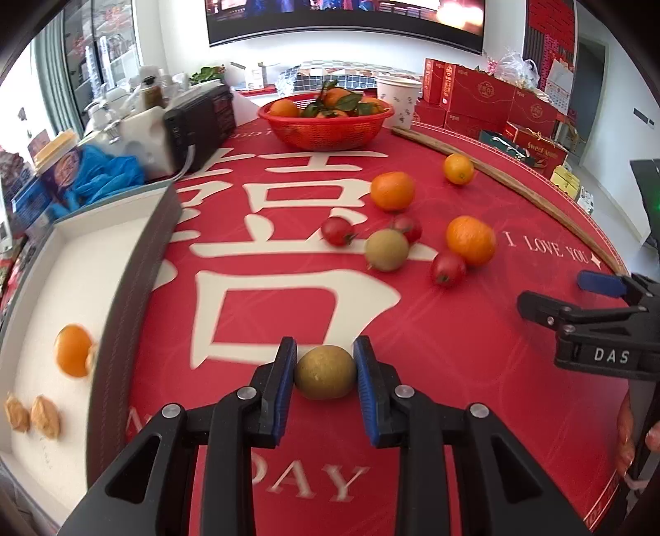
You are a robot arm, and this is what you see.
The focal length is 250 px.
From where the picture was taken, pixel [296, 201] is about 8.3 inches away.
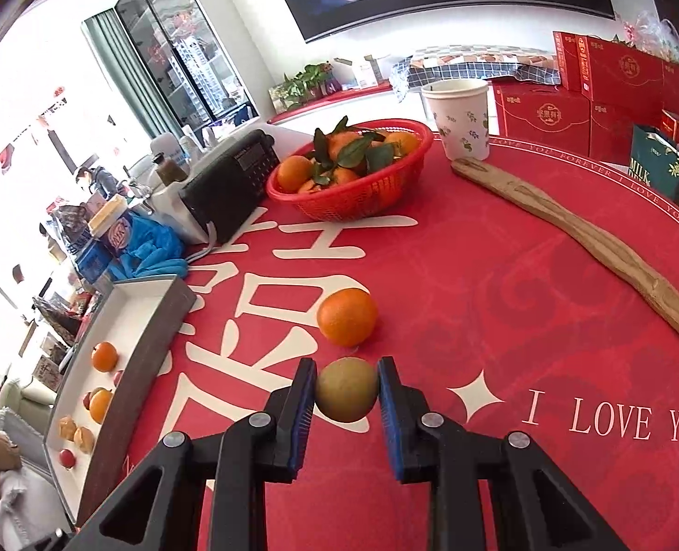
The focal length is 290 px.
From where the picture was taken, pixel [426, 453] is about 2.6 inches away.
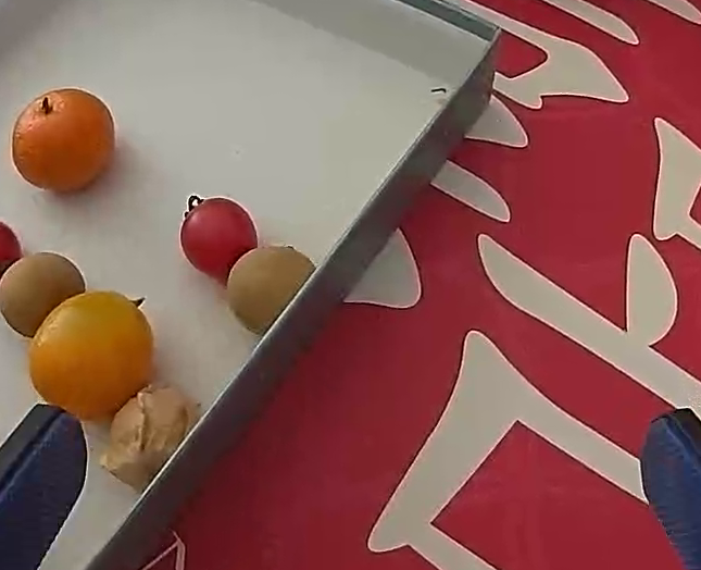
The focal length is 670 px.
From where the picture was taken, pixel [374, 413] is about 7.4 inches away.
